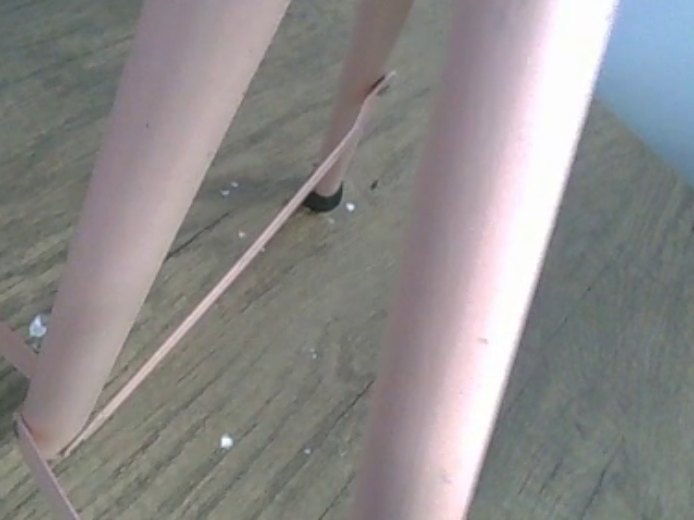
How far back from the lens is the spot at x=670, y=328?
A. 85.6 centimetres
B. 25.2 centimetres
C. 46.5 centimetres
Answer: C
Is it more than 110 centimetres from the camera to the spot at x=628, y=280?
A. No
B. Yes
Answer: A
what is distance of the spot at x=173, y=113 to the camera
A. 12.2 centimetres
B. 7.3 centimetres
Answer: A
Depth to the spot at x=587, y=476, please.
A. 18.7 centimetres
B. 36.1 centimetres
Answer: B
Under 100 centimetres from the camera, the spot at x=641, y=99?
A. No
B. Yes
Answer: B
